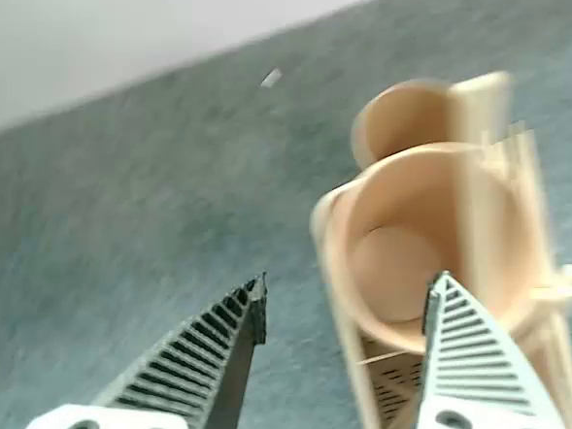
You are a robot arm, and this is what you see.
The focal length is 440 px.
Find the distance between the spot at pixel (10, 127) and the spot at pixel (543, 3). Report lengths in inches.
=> 20.5 in
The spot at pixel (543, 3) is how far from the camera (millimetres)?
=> 402 mm
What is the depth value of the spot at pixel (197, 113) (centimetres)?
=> 41.5 cm
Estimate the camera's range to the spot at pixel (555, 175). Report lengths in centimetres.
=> 34.7 cm
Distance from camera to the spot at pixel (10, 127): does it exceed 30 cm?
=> yes
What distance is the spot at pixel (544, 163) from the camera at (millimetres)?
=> 352 mm
